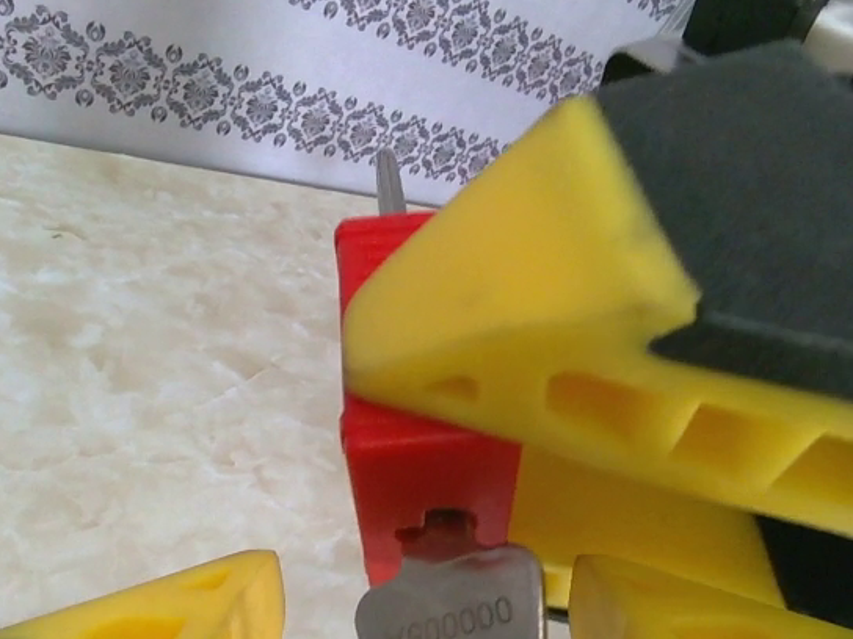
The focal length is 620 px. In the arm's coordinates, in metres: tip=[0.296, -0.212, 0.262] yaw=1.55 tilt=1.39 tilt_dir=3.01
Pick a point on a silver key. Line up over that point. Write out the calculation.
Silver key: pixel (447, 620)
Where the gripper would land: (427, 584)
Offset right in the image ~ -0.006 m (as if seen from straight overhead; perspective puts the point's pixel right of the landing spot)
Offset up in the image ~ -0.015 m
Image right, in the arm's axes = (cos(yaw), sin(yaw)) = (cos(1.55), sin(1.55)) = (0.021, 1.000)
Image up, in the arm's axes = (-sin(yaw), cos(yaw)) = (-1.000, 0.021)
Move = offset right * image right + offset up * image up = -0.006 * (0.021, 1.000) + (-0.015) * (-1.000, 0.021) = (0.015, -0.006) m
Goal = tip + move = (0.296, -0.212) + (0.015, -0.006) = (0.311, -0.218) m
Length of the move = sqrt(0.015**2 + (-0.006)**2) = 0.016 m
Already lined up (within 0.02 m)? 0.016 < 0.02, so yes
